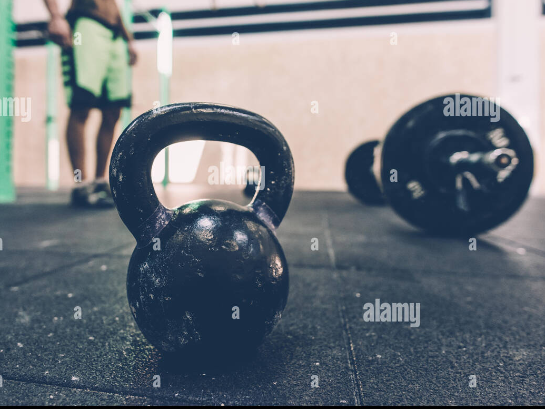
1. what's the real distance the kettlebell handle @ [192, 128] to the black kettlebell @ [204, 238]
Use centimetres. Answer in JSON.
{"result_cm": 11.6}
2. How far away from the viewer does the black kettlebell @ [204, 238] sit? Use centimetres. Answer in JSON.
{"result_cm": 49.1}
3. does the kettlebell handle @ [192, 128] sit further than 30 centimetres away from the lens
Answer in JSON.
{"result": true}
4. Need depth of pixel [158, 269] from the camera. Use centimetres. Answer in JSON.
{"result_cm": 49.3}
